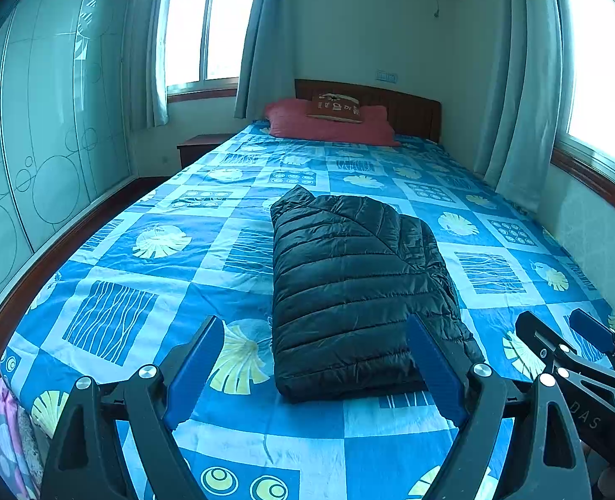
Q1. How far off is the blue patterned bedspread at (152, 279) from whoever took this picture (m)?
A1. 0.39 metres.

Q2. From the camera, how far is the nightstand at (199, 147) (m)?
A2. Estimated at 1.65 metres.

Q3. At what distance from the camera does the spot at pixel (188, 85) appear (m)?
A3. Somewhere near 1.74 metres.

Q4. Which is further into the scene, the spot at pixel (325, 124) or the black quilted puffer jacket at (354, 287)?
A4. The spot at pixel (325, 124) is farther.

